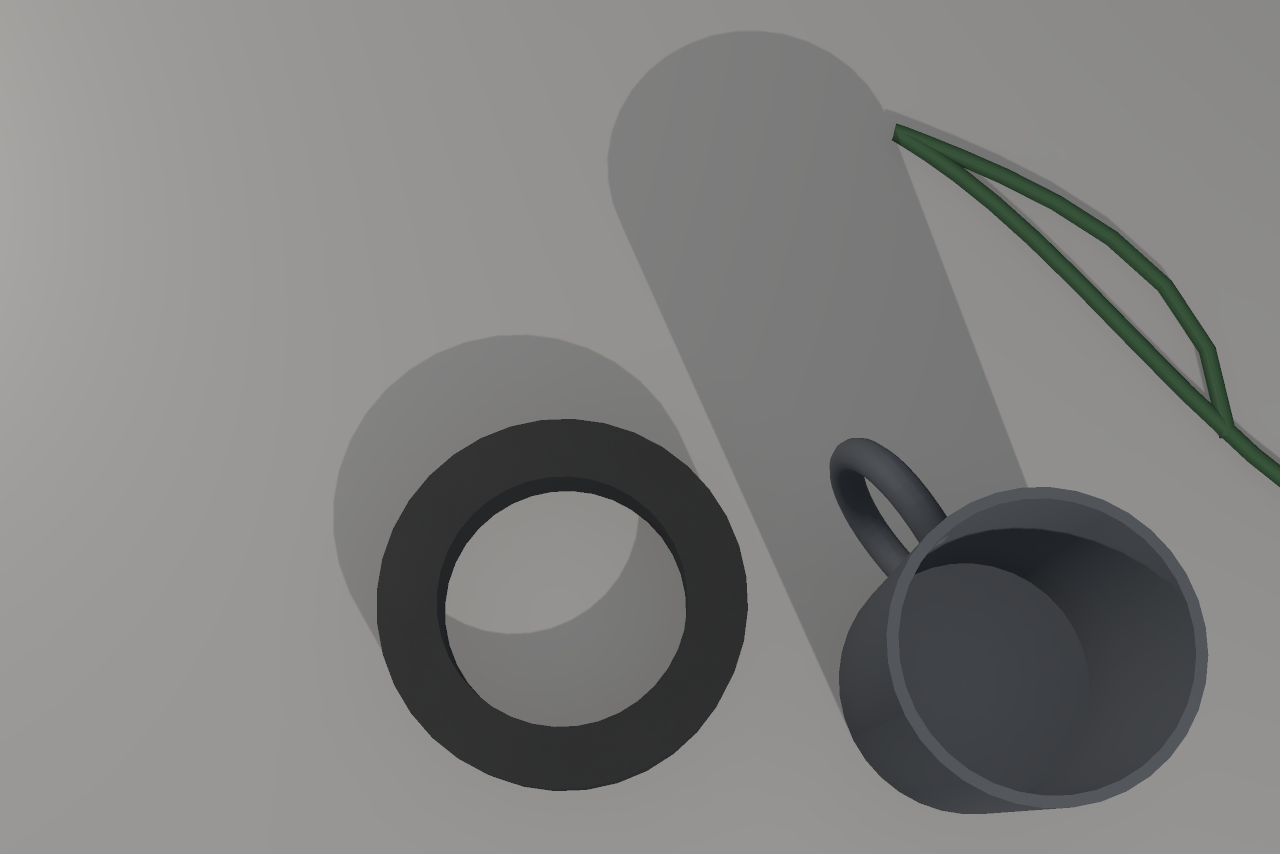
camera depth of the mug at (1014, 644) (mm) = 559
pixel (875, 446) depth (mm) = 485
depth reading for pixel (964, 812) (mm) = 538
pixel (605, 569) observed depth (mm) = 569
